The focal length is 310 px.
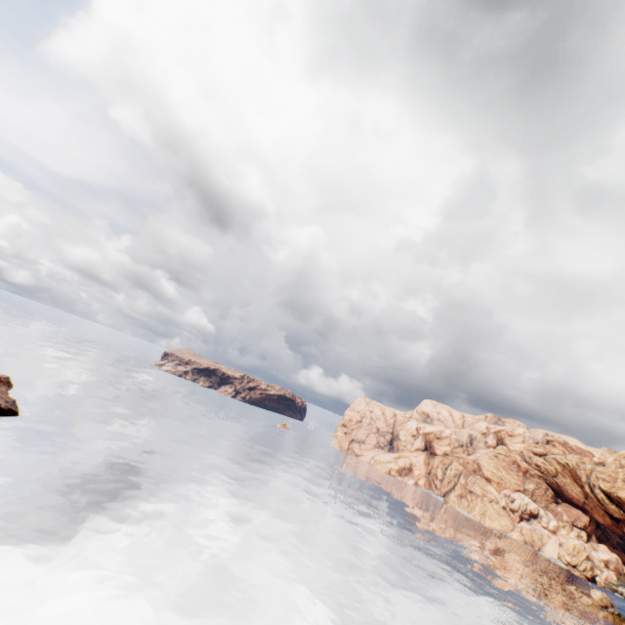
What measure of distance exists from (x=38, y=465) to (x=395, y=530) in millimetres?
67613

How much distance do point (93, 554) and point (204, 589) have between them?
11.4 meters

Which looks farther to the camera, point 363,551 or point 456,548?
point 456,548

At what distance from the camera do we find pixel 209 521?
4403 cm

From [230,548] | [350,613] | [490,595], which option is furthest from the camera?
[490,595]

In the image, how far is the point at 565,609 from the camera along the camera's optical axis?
62.0m

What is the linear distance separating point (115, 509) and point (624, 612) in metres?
114

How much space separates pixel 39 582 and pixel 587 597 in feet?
361

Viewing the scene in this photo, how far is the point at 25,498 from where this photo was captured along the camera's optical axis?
3453cm

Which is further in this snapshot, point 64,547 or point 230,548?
point 230,548

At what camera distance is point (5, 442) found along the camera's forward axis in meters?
43.9

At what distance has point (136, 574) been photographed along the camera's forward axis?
3003cm

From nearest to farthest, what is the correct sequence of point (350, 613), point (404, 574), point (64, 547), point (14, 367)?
point (64, 547)
point (350, 613)
point (404, 574)
point (14, 367)

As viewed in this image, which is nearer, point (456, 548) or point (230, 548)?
point (230, 548)

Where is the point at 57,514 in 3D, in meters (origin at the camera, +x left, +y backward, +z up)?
(27.78, -34.00, -21.94)

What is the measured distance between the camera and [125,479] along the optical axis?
46719 millimetres

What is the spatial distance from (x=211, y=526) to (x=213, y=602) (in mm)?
13432

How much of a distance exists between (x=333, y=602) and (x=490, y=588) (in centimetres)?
4117

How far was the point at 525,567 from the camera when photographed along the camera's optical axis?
78812 mm

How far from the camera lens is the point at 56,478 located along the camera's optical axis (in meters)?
40.4

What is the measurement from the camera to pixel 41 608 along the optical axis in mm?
23531

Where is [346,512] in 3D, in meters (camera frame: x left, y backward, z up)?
(-7.41, -68.75, -43.94)

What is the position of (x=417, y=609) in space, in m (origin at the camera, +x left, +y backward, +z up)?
(-14.22, -42.34, -40.29)
